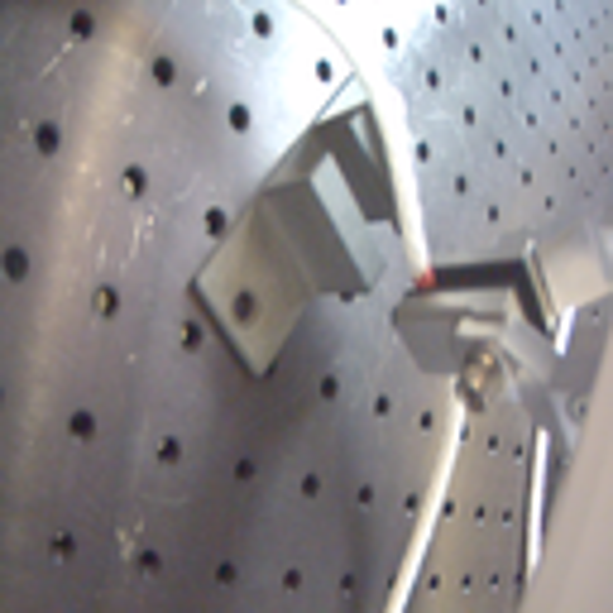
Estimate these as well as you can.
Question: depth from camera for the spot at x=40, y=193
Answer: Approximately 10.7 cm

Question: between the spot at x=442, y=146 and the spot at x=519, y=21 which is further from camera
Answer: The spot at x=519, y=21

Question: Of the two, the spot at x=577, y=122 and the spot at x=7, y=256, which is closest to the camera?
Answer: The spot at x=7, y=256

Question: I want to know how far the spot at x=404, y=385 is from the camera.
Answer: Approximately 17.9 cm

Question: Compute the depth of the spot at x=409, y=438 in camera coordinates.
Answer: Approximately 18.2 cm

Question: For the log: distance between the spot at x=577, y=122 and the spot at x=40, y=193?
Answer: Approximately 27.8 cm

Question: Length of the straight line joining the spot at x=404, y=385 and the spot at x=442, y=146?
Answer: Approximately 7.2 cm

